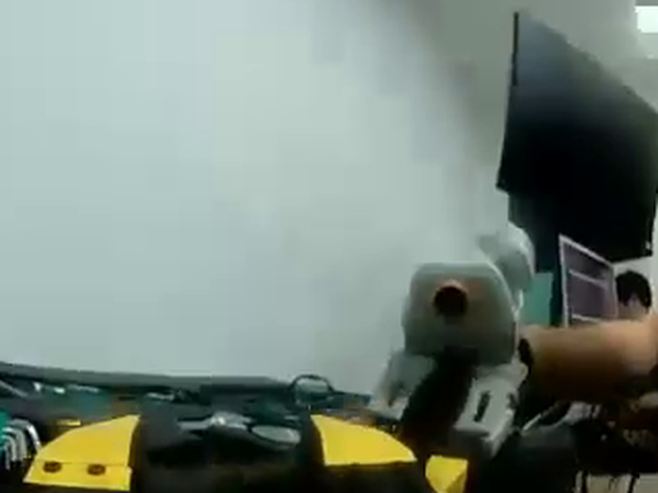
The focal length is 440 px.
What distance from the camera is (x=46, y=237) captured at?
557 millimetres

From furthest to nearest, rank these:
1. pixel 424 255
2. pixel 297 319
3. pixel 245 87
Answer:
pixel 424 255, pixel 297 319, pixel 245 87

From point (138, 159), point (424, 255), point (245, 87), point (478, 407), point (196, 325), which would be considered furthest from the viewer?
point (424, 255)

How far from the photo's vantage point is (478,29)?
187.3 centimetres

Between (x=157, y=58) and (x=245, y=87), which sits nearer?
(x=157, y=58)

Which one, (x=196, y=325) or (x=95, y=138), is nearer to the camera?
(x=95, y=138)

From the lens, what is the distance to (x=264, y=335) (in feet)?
3.195

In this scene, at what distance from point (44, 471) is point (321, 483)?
55 millimetres

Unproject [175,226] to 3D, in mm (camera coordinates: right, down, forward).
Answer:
(-282, -36, 769)

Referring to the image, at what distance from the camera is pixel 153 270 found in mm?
728

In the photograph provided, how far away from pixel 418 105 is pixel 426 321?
1664 millimetres

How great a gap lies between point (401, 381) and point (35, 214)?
0.569 m

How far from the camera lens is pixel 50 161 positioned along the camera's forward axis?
0.559 meters

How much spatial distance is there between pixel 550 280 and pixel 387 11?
122.0 cm

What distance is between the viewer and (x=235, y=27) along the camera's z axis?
905mm

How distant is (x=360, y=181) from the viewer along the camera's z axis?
1330mm

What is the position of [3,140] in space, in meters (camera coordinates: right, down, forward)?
(-0.467, -0.156, 0.490)

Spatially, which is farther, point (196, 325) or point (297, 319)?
point (297, 319)

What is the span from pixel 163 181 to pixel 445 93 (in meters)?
1.748

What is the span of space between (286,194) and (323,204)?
0.509 ft

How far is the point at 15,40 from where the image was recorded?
0.489 meters

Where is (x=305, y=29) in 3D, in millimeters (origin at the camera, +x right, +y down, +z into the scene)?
(-42, -614, 1135)

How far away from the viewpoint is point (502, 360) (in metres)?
0.252
